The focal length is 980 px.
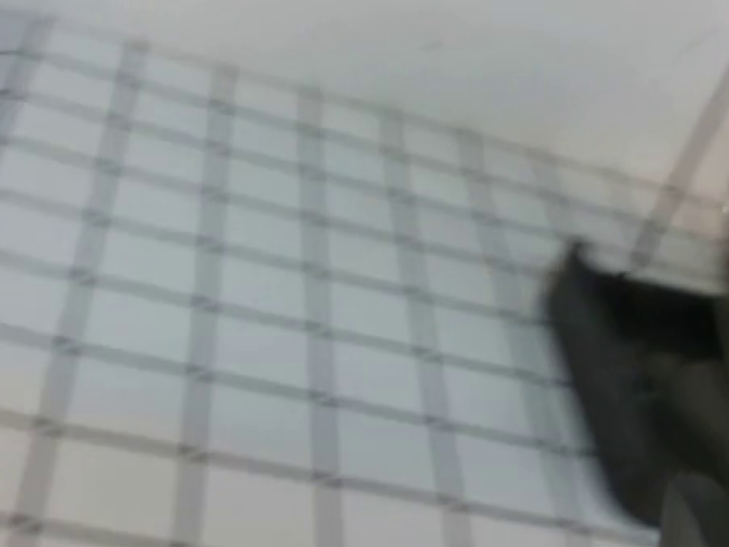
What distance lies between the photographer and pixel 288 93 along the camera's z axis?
595 mm

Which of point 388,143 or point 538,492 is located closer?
point 538,492

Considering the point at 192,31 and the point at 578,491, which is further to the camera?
the point at 192,31

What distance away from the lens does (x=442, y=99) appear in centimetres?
61.1

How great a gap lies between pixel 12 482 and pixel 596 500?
237 millimetres

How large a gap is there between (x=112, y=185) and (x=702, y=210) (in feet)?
1.252

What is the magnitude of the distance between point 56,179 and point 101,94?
81mm

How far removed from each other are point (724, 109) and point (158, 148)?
1.151ft

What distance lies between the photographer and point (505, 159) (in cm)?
61.4

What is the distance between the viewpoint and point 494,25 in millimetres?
579

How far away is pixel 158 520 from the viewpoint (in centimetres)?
35.1

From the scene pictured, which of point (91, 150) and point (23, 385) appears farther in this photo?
point (91, 150)

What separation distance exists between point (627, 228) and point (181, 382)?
31.5 cm

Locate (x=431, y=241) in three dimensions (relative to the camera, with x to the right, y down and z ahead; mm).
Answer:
(36, -18, 529)

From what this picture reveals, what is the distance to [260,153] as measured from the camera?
1.776 ft

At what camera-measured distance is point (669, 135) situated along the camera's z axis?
645 mm

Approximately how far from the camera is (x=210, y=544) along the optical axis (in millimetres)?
350

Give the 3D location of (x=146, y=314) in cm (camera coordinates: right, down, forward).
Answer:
(-9.4, 1.8, 42.5)

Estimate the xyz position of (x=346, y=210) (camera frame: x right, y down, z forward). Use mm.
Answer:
(-10, -34, 527)

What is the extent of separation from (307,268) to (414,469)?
0.407 ft

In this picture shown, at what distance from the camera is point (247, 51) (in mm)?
582
